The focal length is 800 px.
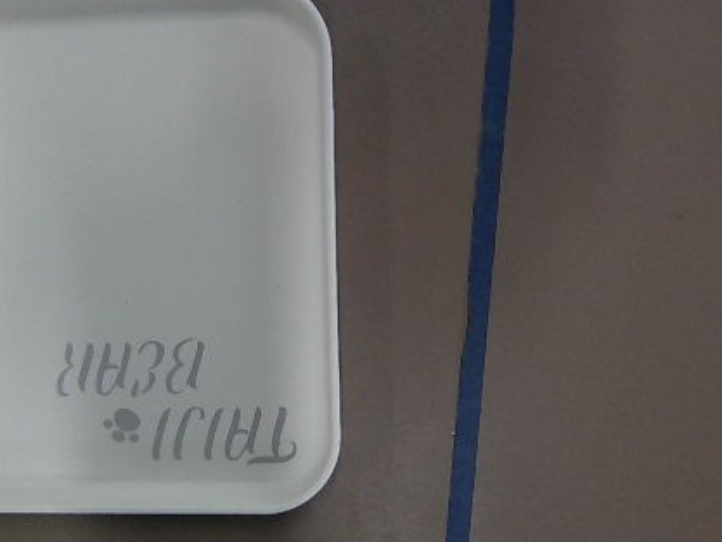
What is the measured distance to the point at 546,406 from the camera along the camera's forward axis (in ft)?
1.124

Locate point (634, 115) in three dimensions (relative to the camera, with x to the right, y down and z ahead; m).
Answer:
(0.111, -0.063, 0.332)

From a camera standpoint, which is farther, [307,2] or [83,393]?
[83,393]

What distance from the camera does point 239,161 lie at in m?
0.333

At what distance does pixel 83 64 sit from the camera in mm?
330

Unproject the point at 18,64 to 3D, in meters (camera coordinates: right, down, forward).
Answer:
(-0.144, -0.087, 0.330)

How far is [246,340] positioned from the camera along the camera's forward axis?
13.38 inches

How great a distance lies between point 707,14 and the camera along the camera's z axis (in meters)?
0.329

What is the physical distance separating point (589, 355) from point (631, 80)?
11.4cm

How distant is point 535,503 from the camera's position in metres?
0.346

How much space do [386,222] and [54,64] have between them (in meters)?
0.155

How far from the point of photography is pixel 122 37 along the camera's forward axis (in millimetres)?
329

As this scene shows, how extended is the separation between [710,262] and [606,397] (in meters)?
0.070

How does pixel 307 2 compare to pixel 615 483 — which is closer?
pixel 307 2

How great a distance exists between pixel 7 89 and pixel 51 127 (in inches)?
0.96

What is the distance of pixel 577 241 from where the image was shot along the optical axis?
337 mm

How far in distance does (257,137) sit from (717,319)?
205 mm

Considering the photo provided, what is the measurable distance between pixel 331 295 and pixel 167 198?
0.081m

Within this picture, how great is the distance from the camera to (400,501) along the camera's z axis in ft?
1.137

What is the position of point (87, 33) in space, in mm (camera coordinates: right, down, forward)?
(-114, -99, 329)

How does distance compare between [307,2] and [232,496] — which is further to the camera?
[232,496]
